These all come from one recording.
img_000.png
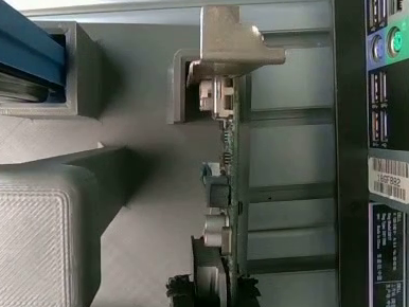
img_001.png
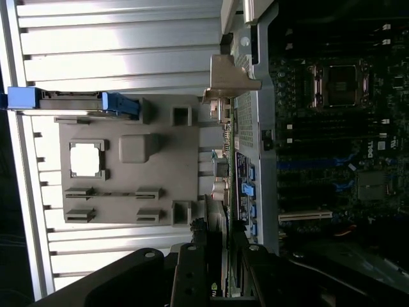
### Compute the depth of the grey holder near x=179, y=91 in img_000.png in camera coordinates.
About 17 cm

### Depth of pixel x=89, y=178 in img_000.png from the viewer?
About 8 cm

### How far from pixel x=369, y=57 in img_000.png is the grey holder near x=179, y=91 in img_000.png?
About 9 cm

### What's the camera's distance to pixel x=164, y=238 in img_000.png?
About 22 cm

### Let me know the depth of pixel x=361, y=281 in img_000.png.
About 21 cm

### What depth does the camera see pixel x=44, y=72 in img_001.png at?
About 39 cm

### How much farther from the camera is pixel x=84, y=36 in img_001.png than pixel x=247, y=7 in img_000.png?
17 cm

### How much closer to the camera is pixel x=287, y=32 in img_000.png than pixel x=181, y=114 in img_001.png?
15 cm

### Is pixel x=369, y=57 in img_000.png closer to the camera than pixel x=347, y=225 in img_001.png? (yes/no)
Yes

